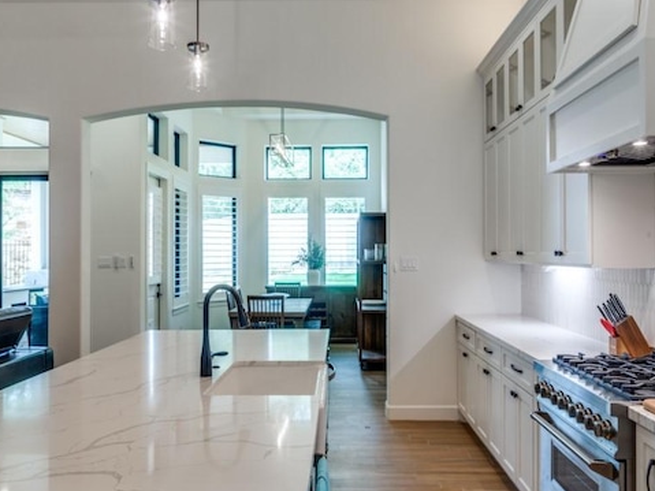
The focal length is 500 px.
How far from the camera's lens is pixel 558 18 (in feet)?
9.28

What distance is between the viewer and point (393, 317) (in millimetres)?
4283

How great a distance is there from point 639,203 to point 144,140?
500cm

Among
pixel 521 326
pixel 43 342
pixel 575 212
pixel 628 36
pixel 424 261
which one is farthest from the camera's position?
pixel 43 342

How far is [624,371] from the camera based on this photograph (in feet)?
6.79

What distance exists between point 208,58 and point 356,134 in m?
4.33

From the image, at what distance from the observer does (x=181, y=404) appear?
1.63 metres

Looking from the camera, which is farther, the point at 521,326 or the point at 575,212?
the point at 521,326

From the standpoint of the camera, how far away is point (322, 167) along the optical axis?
8.41 metres

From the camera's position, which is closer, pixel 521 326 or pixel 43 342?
pixel 521 326

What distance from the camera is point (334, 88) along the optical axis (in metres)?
4.26

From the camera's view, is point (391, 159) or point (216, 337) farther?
point (391, 159)

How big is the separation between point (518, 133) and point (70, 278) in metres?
3.76

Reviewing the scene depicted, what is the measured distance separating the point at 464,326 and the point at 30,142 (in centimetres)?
571

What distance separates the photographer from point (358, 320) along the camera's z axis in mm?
6753

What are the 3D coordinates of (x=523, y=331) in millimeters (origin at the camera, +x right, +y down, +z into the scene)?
(1281, 563, 3287)

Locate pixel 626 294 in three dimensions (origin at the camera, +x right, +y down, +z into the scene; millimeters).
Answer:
(1657, 272, 2772)

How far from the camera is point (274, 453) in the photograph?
1.21 meters

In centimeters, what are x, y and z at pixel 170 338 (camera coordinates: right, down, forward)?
(-90, 53, 289)

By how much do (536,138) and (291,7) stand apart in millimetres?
2388

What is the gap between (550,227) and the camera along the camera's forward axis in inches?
116

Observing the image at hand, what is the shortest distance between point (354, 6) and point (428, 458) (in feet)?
11.9

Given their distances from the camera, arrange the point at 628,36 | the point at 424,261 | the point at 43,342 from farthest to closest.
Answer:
the point at 43,342, the point at 424,261, the point at 628,36
